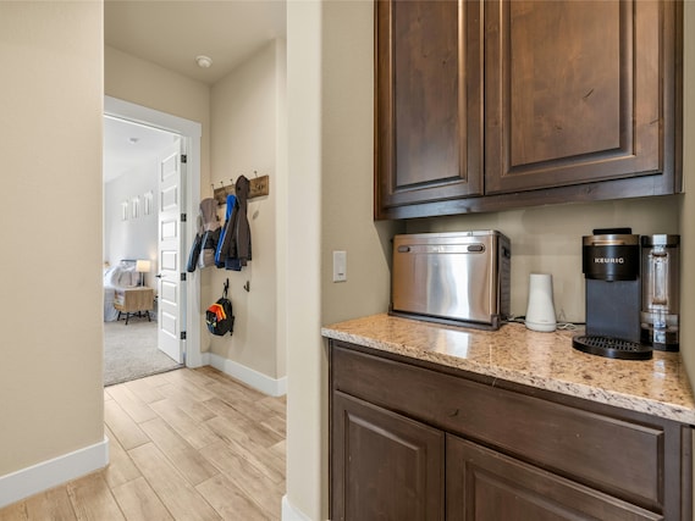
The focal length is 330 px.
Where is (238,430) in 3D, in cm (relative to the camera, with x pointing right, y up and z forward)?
(-75, -116, 220)

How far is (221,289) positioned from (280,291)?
930 mm

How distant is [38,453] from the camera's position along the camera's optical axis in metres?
1.58

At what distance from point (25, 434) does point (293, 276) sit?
1.60m

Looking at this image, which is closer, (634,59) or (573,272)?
(634,59)

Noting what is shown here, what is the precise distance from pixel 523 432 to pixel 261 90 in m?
3.05

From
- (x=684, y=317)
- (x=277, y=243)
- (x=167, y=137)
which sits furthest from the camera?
(x=167, y=137)

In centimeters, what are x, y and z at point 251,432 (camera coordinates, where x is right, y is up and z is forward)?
(-66, -116, 218)

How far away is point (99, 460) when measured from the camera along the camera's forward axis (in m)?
1.76

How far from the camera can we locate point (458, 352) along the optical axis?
953 mm

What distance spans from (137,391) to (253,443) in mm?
1446

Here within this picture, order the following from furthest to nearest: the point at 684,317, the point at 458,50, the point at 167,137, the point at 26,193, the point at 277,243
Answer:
the point at 167,137, the point at 277,243, the point at 26,193, the point at 458,50, the point at 684,317

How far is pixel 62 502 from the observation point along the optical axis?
4.99 feet

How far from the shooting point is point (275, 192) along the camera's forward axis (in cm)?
274

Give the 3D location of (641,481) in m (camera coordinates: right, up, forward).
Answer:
(0.58, -0.44, 0.68)

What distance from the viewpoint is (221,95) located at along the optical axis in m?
3.27

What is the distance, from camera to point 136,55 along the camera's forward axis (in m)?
2.85

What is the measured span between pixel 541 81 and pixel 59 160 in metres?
2.19

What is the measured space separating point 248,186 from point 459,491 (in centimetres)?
270

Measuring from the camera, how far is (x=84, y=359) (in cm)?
172

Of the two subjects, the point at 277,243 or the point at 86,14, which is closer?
the point at 86,14

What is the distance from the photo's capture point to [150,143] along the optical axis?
17.0ft

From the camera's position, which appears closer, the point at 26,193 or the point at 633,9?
the point at 633,9
